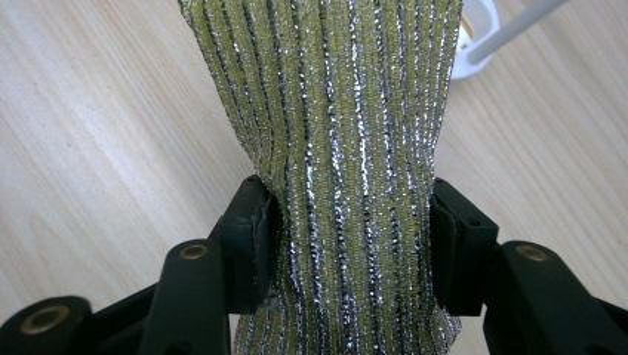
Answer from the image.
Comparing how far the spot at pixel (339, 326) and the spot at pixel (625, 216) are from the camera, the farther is the spot at pixel (625, 216).
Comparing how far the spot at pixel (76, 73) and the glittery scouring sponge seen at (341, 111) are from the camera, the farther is the spot at pixel (76, 73).
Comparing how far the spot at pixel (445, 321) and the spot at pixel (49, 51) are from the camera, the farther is the spot at pixel (49, 51).
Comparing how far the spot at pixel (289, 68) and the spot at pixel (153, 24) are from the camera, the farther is the spot at pixel (153, 24).
